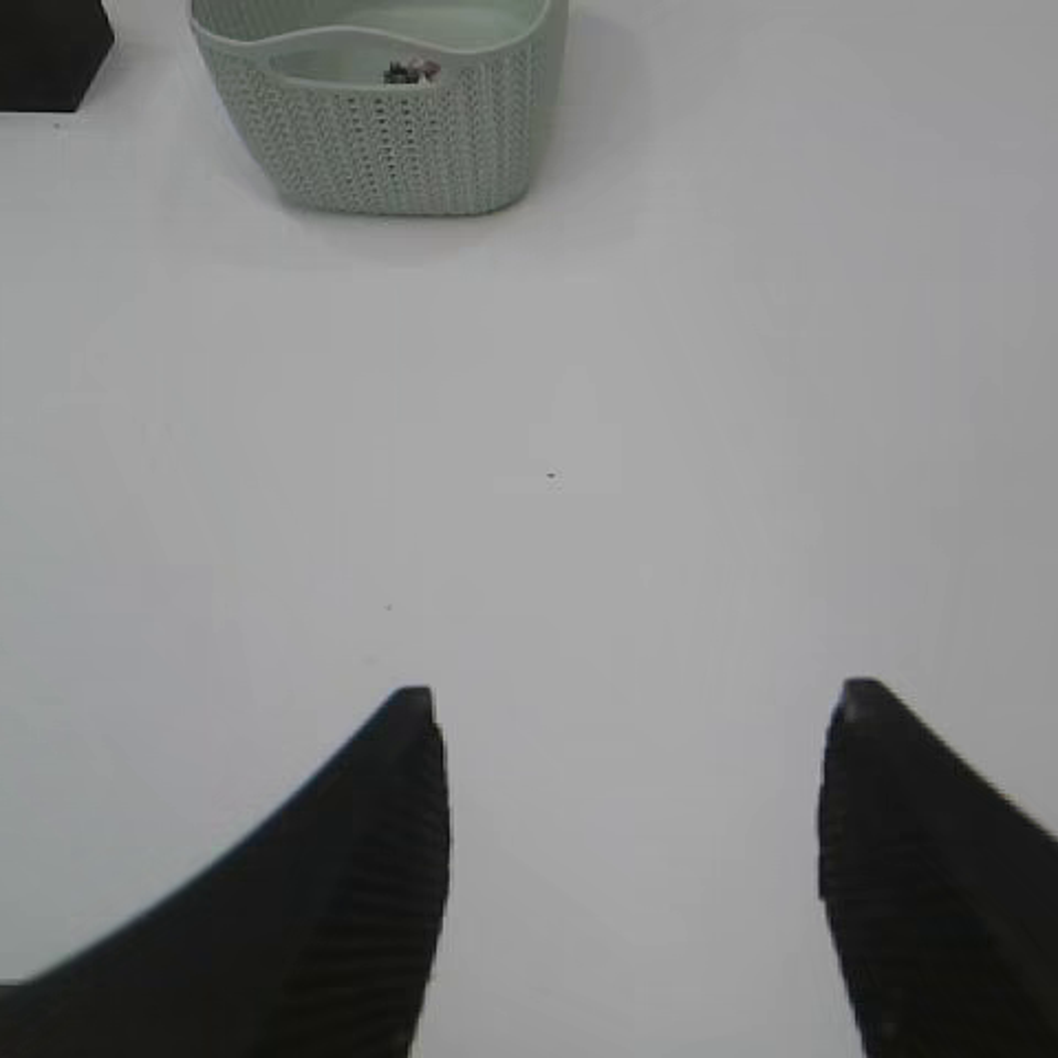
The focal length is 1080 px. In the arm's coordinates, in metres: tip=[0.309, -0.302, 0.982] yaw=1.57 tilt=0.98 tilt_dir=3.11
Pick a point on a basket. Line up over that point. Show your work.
Basket: at (384, 98)
Going straight down, the gripper lands at: (587, 988)
Offset right in the picture: about -0.083 m
Offset up in the picture: about 0.326 m
Picture right, in the arm's axes = (cos(yaw), sin(yaw)) = (cos(1.57), sin(1.57)) = (0.001, 1.000)
Picture up, in the arm's axes = (-sin(yaw), cos(yaw)) = (-1.000, 0.001)
Move = offset right * picture right + offset up * picture up = -0.083 * (0.001, 1.000) + 0.326 * (-1.000, 0.001) = (-0.326, -0.083) m
New position = tip + move = (0.309, -0.302) + (-0.326, -0.083) = (-0.017, -0.385) m
Length of the move = sqrt((-0.326)^2 + (-0.083)^2) = 0.336 m
Lined up before the move (within 0.02 m)? 0.336 >= 0.02, so no
